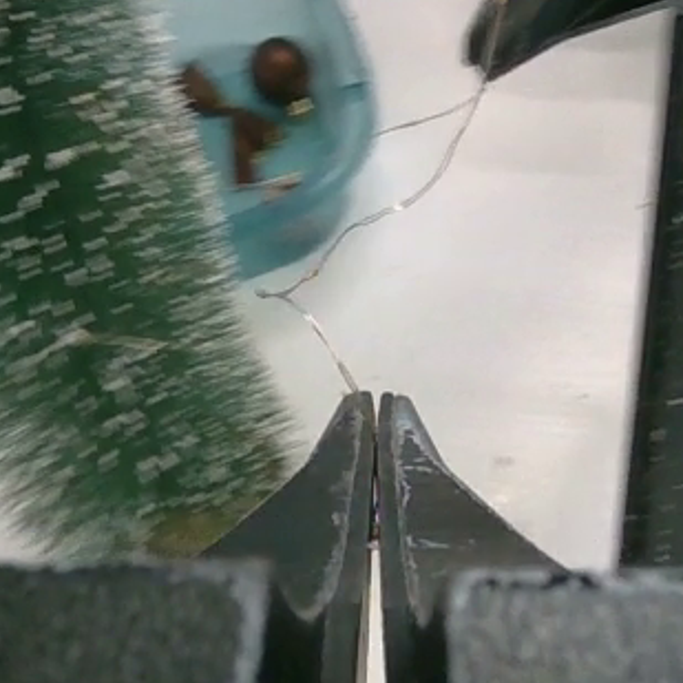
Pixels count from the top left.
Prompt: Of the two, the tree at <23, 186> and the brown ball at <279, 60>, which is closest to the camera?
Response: the tree

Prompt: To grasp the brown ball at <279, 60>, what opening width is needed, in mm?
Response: approx. 38 mm

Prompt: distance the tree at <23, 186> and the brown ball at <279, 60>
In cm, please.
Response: approx. 39.7 cm

